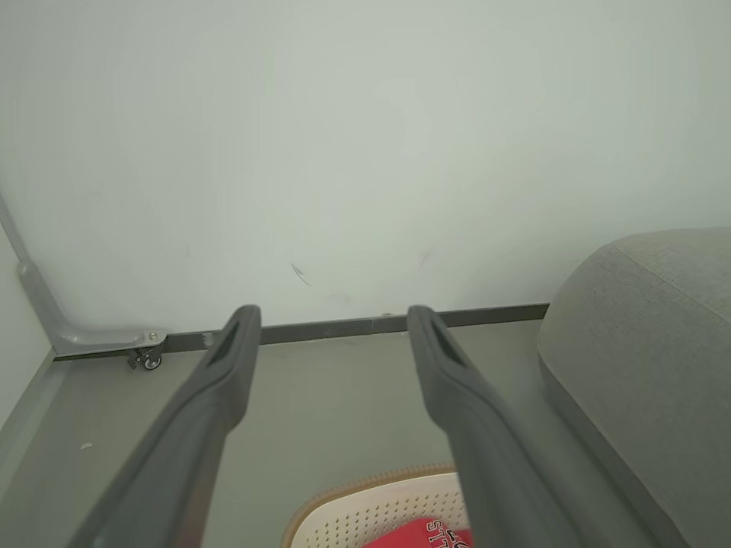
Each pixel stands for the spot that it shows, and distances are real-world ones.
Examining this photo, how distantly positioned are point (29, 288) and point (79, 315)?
0.12m

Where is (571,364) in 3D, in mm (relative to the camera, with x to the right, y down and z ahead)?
(332, 146, 610)

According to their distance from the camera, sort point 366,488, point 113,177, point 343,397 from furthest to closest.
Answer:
point 343,397
point 113,177
point 366,488

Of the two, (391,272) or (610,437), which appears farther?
(391,272)

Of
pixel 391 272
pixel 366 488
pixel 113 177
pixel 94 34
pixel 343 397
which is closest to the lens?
pixel 366 488

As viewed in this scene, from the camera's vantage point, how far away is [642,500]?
499 mm

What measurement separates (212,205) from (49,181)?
0.27 meters

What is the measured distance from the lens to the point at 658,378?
464 millimetres

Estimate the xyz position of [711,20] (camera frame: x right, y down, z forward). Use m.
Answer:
(0.617, -0.452, 0.669)

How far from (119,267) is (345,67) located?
555 mm

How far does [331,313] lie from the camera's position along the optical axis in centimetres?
84.8

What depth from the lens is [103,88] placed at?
21.68 inches

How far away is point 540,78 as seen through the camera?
2.208 feet

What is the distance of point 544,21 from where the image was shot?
2.056 feet

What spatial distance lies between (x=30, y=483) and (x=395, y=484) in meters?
0.58

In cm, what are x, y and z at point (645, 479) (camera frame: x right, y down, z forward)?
(36.9, 27.1, 48.3)

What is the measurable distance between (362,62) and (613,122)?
503 millimetres

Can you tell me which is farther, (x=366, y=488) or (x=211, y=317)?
(x=211, y=317)

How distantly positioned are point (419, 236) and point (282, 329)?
368 millimetres

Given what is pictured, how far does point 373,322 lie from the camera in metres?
0.88

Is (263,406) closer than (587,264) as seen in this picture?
No

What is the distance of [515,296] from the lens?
3.050ft

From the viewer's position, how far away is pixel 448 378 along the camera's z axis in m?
0.08
